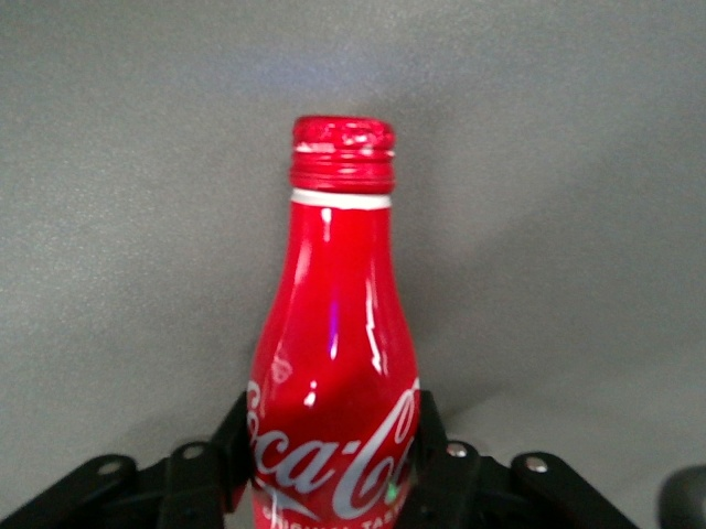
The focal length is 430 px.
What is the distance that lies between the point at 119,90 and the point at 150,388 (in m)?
0.102

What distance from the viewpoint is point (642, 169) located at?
0.144m

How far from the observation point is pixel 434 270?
0.486ft

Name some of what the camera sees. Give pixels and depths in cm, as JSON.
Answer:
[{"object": "bottle", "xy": [338, 330], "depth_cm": 11.1}]

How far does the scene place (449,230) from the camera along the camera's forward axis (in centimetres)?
14.5

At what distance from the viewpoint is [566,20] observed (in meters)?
0.132

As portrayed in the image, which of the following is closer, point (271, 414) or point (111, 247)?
point (271, 414)

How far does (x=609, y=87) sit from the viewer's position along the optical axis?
0.137m

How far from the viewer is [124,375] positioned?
0.498ft

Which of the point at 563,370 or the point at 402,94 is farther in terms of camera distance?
the point at 563,370

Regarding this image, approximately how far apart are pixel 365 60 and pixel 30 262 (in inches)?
5.10

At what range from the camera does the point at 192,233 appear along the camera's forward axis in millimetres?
142

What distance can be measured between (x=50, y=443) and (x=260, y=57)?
0.158 metres

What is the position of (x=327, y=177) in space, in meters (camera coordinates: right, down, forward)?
(-0.008, -0.023, 0.110)

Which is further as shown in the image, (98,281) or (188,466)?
(98,281)

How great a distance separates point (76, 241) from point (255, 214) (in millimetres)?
61

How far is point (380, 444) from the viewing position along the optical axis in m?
0.114

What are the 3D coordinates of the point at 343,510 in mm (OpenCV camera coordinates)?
(-4, 67, 115)
